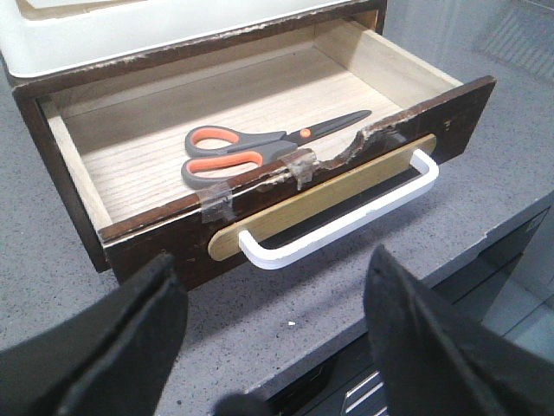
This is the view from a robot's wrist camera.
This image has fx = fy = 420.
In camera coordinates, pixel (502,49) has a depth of 76 cm.
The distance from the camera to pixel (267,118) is 41 cm.
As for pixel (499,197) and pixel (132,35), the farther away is pixel (499,197).
